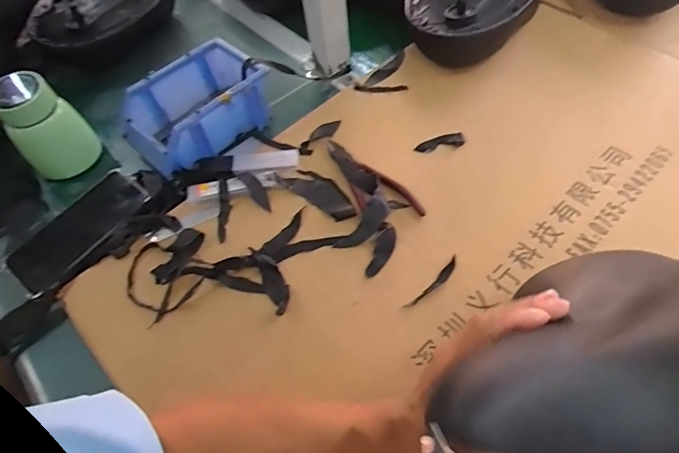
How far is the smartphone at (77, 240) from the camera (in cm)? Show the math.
Edge pixels: (19, 281), (138, 182)
Physical size parallel to the image plane: about 18.1 cm
Size in the image = sqrt((138 - 19)^2 + (281 - 182)^2) = 155 px
Focal length: about 450 px
Depth = focal length * physical size / size in the image = 450 * 18.1 / 155 = 52.5 cm
